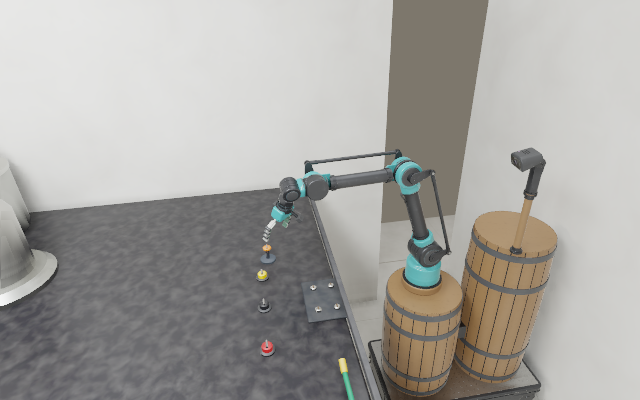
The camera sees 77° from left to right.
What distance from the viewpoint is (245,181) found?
233.4 centimetres

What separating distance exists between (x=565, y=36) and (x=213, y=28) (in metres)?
1.613

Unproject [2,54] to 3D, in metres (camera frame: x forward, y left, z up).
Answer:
(1.835, 1.455, 0.667)

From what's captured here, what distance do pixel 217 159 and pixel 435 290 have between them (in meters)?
1.346

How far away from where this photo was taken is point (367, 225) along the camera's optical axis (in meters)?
2.627

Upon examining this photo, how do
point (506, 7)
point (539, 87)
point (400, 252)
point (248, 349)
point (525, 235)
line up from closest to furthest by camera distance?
point (248, 349)
point (525, 235)
point (539, 87)
point (506, 7)
point (400, 252)

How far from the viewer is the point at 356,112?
7.386ft

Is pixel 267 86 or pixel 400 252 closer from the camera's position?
pixel 267 86

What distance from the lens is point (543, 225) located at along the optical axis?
1.915 meters

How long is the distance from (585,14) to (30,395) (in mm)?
2435

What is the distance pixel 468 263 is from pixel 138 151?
5.944 ft

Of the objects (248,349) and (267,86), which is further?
(267,86)

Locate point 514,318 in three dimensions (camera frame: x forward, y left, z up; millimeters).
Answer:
(1902, -924, -563)

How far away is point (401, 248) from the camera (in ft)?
11.523

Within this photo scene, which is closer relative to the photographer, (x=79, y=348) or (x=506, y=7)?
(x=79, y=348)

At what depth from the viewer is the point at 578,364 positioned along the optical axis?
1.902m

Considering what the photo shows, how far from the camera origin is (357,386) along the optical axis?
120.3 cm

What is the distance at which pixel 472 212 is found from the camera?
107.60 inches

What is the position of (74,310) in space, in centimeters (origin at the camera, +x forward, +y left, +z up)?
(152.1, 93.2, -42.0)

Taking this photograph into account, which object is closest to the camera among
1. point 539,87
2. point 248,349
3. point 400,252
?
point 248,349

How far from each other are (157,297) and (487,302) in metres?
1.485

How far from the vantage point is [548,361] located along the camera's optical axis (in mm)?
2114

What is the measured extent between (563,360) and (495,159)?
113.1 cm
